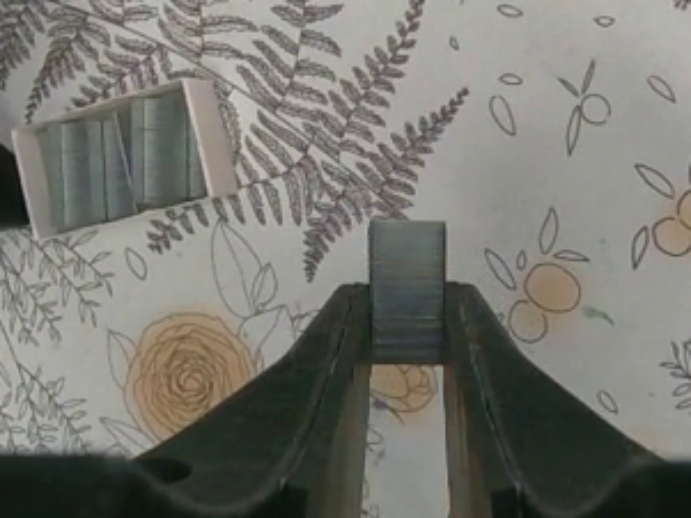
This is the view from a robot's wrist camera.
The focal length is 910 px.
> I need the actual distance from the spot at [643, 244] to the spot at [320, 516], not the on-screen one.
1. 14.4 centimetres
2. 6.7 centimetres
1
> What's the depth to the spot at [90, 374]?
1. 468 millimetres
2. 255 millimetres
2
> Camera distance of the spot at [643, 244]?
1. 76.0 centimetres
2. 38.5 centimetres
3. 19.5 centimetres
3
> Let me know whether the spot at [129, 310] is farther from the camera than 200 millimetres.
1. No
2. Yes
2
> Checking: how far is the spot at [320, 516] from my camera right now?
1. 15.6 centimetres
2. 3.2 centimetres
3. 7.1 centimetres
3
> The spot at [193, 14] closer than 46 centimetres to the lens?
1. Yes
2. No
1
